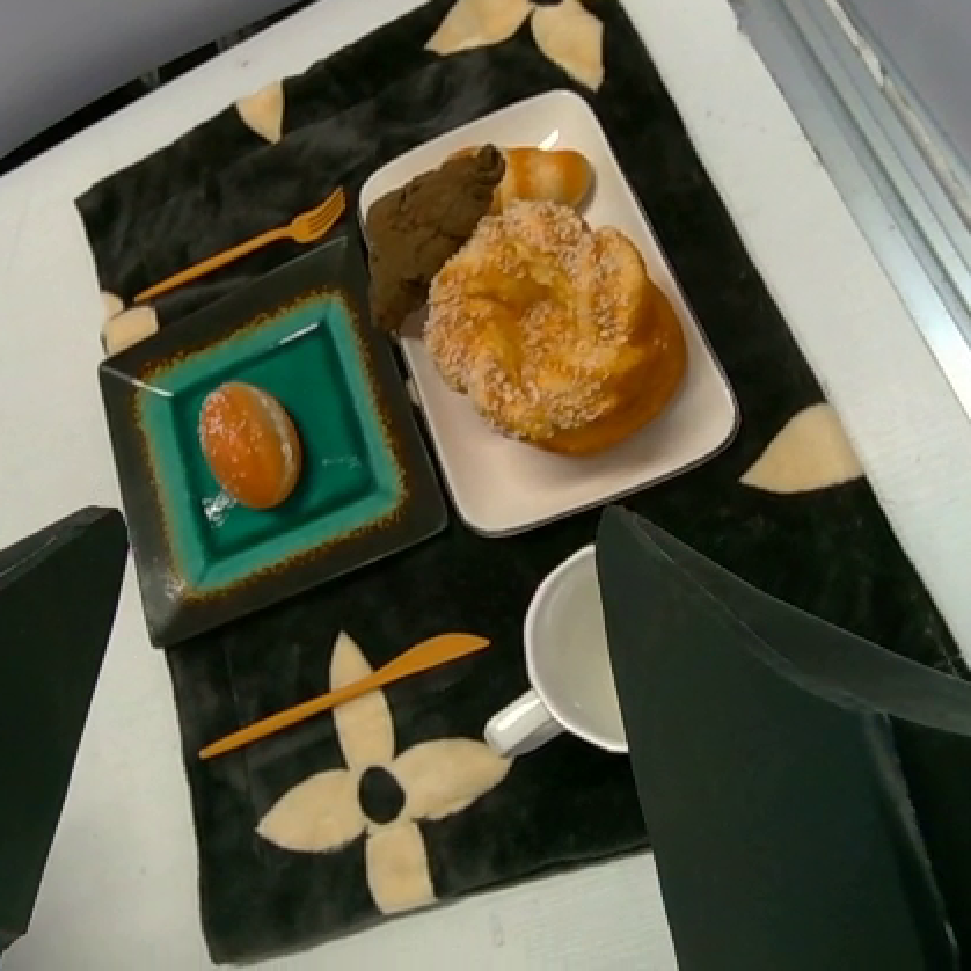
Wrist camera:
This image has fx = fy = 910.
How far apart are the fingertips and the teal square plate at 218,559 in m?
About 0.435 meters.
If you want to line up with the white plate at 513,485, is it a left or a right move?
Right.
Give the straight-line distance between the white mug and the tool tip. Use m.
About 0.260 meters.
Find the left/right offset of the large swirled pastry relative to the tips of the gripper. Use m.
Right 0.082 meters.
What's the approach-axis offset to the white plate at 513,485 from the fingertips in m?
About 0.211 meters.
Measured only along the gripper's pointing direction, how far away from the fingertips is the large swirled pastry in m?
About 0.245 meters.
